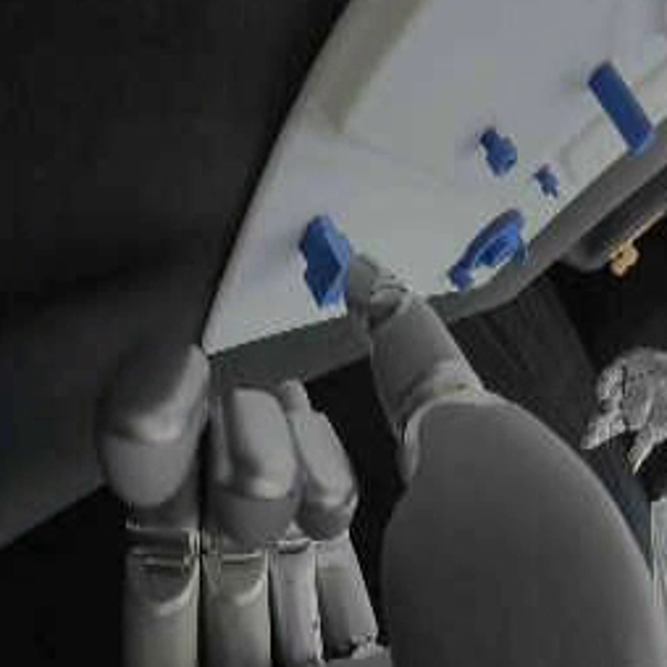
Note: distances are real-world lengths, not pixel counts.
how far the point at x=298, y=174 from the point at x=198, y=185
That's roughly 1.4 inches.
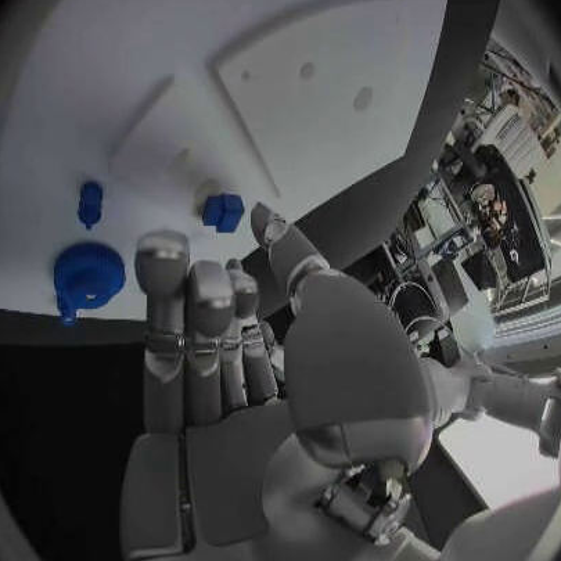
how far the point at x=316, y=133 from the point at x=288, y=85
That's roughly 1.6 inches.
